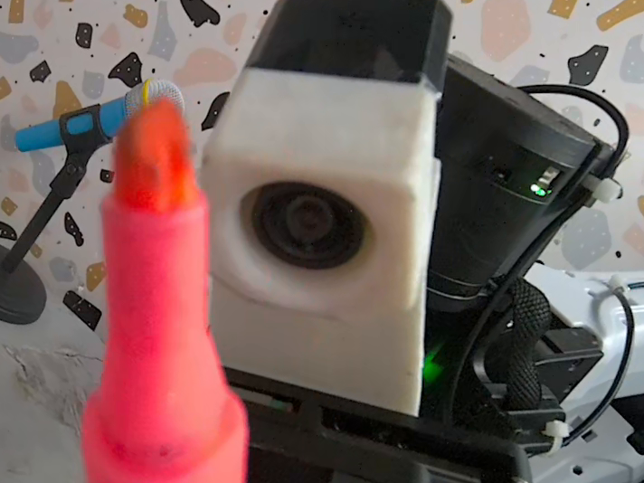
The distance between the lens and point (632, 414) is forty-five centimetres.
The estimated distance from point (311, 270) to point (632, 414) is forty centimetres.
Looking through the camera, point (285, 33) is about eleven centimetres away.
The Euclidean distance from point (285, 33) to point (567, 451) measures forty-one centimetres.
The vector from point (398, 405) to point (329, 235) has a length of six centimetres.
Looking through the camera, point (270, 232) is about ten centimetres away.
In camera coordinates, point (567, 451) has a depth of forty-five centimetres.
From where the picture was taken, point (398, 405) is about fifteen centimetres away.
